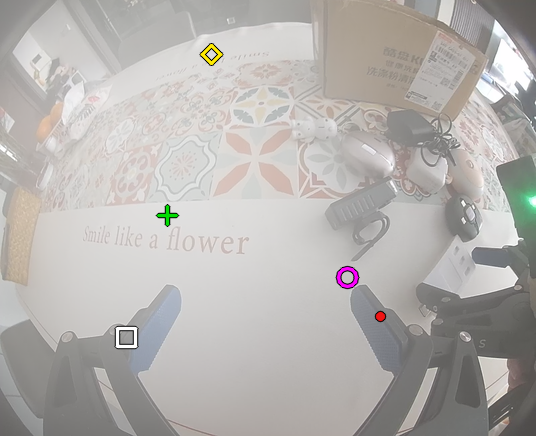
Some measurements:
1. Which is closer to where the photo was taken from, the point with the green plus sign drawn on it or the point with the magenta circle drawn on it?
point with the magenta circle drawn on it
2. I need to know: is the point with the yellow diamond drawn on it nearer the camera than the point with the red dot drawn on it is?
No
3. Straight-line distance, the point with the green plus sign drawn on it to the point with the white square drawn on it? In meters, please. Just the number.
0.171
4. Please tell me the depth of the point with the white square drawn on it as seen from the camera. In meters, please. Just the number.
0.060
